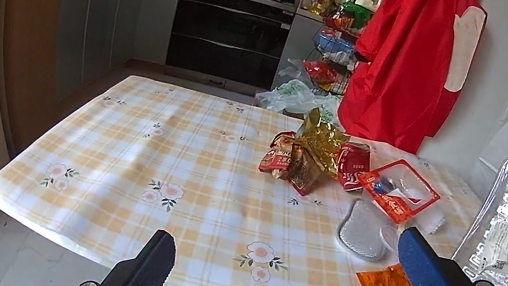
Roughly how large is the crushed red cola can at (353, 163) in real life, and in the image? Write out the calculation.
Actual size ~ 9.8 cm
Opposite edges: (352, 190), (354, 142)
Apparent size = sqrt((354 - 352)**2 + (190 - 142)**2) = 48 px
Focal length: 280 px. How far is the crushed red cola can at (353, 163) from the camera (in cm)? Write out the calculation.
Depth = focal length * actual size / apparent size = 280 * 9.8 / 48 = 57.2 cm
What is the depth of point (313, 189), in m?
0.55
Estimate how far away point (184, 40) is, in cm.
197.5
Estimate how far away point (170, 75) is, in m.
2.06
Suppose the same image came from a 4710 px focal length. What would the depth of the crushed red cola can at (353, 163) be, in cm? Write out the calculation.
Depth = focal length * actual size / apparent size = 4710 * 9.8 / 48 = 961.6 cm
